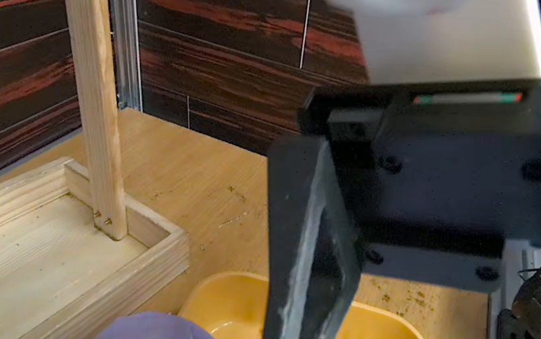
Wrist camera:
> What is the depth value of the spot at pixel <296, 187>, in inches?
Approximately 5.3 in.
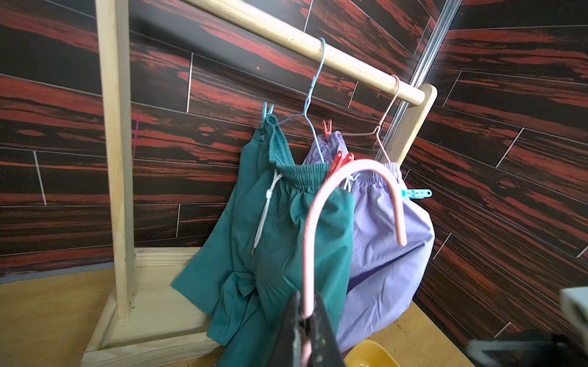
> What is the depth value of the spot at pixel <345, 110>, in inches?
Approximately 26.2 in.
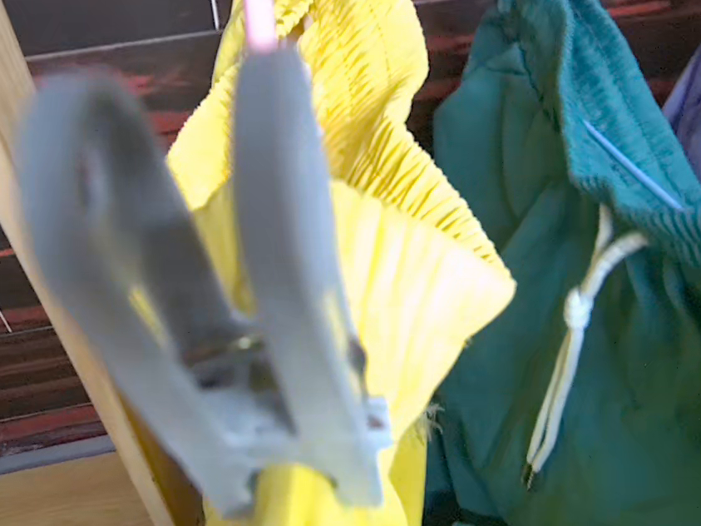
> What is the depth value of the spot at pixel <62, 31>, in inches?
Approximately 13.6 in.
